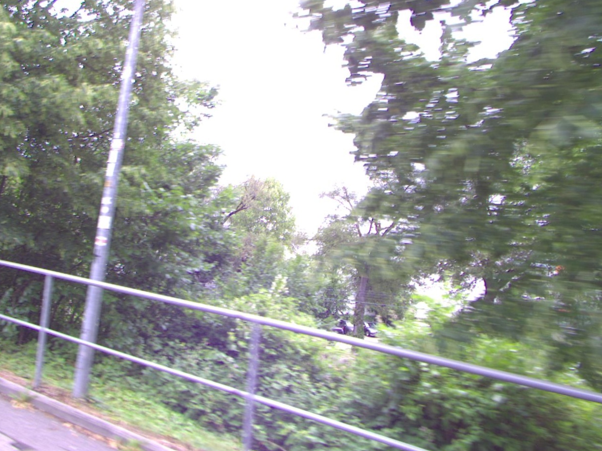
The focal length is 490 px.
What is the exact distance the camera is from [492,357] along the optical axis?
544 cm

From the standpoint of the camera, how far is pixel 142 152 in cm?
720

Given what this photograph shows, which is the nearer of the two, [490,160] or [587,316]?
[587,316]

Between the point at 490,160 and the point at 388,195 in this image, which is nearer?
the point at 490,160

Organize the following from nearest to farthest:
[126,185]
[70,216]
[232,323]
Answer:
[126,185], [70,216], [232,323]

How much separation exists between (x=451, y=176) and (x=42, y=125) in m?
3.95

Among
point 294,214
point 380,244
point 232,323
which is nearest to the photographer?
point 380,244

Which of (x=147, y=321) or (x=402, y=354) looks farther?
(x=147, y=321)

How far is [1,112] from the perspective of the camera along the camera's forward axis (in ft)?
13.4

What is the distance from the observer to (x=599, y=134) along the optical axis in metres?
1.91

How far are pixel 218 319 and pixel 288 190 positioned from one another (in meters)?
44.5

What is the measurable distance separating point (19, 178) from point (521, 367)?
5.36m

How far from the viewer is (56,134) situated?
4.83m

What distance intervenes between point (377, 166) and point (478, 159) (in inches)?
65.7

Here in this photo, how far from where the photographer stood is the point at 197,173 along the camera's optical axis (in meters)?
9.79

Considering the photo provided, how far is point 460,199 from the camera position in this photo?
3.30 meters

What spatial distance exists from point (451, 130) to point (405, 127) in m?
0.33

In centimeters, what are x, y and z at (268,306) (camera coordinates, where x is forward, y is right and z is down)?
(837, -58, 135)

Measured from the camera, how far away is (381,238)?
3.37 metres

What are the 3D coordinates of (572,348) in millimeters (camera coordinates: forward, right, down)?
(3160, 1671, 741)

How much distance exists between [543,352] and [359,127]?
199cm

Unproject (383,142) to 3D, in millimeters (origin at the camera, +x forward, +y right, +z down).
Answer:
(3237, 523, -513)

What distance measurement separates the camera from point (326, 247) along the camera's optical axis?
32282 mm
